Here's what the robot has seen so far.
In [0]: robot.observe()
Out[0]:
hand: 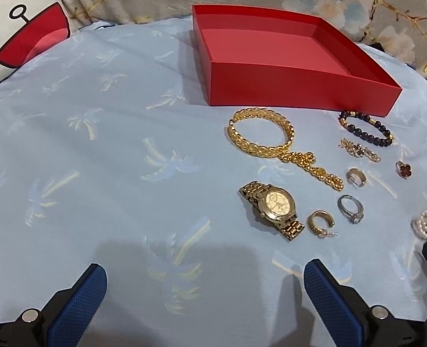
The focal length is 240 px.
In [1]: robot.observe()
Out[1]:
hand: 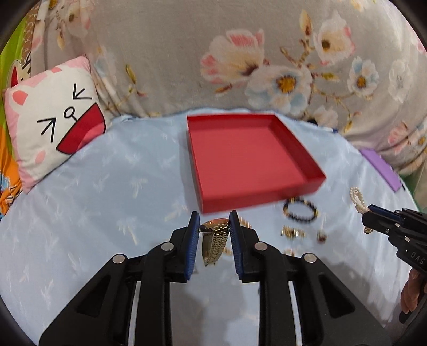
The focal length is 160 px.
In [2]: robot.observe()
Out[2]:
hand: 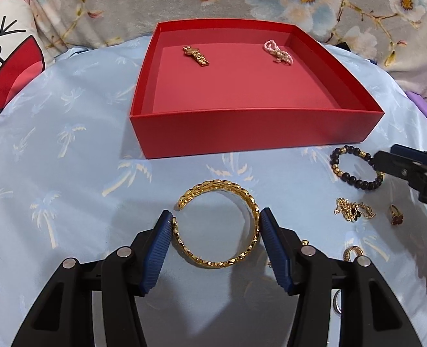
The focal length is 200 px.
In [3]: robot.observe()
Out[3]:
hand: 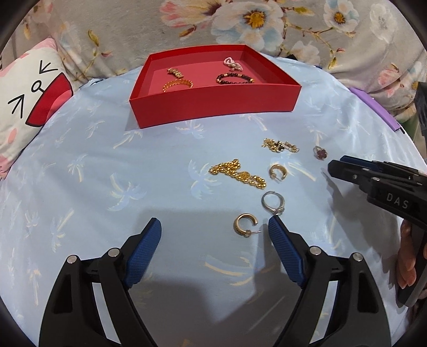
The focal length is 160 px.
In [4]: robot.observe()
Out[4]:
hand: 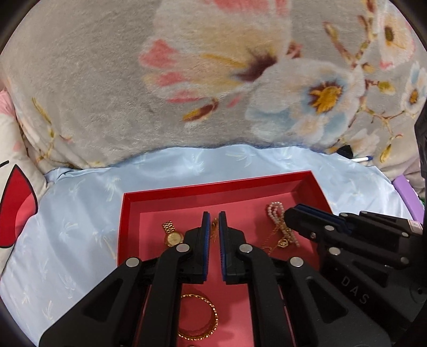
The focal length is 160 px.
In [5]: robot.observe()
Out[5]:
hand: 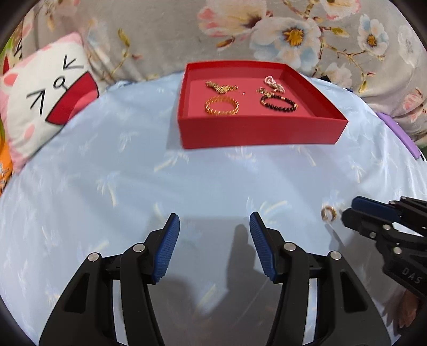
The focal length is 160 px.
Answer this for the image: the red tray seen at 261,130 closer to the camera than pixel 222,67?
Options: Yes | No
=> Yes
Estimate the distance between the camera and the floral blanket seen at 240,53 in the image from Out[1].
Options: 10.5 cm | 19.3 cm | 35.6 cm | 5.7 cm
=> 35.6 cm
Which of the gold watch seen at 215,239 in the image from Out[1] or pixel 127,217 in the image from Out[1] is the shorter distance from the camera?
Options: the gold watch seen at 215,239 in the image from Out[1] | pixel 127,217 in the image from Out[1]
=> the gold watch seen at 215,239 in the image from Out[1]
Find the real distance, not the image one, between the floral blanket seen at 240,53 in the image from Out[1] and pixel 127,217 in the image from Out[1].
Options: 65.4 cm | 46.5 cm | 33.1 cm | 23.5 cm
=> 46.5 cm
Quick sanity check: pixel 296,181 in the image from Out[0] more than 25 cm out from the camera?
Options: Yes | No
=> No
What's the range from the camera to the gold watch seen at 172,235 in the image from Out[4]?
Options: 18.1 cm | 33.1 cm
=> 18.1 cm
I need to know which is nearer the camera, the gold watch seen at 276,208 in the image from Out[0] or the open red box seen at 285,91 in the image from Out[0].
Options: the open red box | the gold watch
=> the gold watch
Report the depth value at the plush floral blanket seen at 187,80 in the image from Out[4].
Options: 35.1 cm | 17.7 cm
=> 17.7 cm
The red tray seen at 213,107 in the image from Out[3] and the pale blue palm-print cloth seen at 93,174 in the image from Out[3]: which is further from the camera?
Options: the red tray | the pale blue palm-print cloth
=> the red tray
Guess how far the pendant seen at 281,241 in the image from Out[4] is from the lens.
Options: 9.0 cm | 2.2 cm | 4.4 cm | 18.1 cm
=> 18.1 cm
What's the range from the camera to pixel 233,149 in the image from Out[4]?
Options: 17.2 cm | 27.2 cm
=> 27.2 cm
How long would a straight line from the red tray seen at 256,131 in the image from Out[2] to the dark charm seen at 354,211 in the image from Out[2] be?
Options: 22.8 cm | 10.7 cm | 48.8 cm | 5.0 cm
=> 10.7 cm
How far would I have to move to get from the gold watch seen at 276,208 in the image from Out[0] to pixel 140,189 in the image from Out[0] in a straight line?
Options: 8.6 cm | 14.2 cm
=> 8.6 cm
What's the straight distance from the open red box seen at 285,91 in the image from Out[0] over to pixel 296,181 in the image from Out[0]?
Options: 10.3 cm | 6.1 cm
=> 10.3 cm
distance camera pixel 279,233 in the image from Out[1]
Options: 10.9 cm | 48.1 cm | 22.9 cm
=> 22.9 cm
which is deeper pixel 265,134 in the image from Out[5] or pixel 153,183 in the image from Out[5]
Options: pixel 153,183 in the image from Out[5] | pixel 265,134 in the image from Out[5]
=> pixel 265,134 in the image from Out[5]
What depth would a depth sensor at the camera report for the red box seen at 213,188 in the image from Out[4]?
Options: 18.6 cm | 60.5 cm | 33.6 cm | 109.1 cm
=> 18.6 cm
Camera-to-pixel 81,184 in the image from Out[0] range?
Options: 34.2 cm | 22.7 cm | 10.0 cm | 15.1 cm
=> 15.1 cm
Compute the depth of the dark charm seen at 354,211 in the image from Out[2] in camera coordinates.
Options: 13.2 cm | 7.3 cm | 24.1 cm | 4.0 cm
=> 13.2 cm
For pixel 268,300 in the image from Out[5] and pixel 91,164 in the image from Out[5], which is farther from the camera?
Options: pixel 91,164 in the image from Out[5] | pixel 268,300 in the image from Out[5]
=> pixel 91,164 in the image from Out[5]
